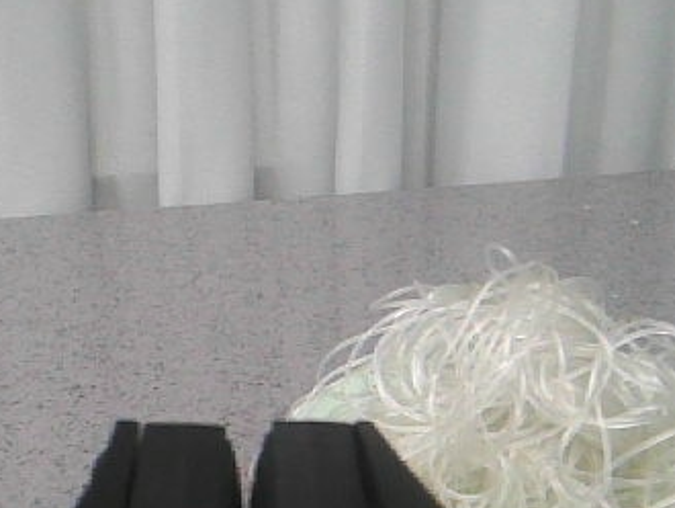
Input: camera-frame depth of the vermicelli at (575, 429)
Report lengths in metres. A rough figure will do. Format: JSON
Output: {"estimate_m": 0.34}
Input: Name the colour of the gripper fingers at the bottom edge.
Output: The gripper fingers are black.
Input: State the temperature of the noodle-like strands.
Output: I can't tell the temperature of the strands from a photo.
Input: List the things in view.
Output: A pile of thin, noodle-like strands on a pale green dish, a speckled surface, a pale curtain and two dark gripper fingers are in view.
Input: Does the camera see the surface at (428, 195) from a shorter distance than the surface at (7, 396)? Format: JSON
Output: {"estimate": false}
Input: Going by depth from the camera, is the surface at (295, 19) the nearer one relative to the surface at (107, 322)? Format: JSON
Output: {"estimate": false}
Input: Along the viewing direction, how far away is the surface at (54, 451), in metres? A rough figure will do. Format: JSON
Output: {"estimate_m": 0.43}
